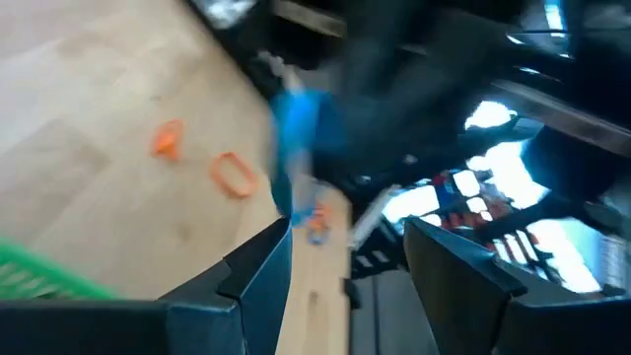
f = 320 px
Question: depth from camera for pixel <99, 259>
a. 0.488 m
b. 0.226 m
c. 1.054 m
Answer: b

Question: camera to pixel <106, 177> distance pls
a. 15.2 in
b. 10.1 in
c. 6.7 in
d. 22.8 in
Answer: b

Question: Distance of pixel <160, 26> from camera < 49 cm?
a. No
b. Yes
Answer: b

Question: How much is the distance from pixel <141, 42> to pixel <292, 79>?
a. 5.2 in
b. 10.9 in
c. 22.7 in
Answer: b

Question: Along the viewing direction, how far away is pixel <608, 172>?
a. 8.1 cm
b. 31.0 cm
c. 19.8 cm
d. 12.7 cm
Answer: d

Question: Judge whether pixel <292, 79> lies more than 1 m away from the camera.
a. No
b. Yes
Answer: a

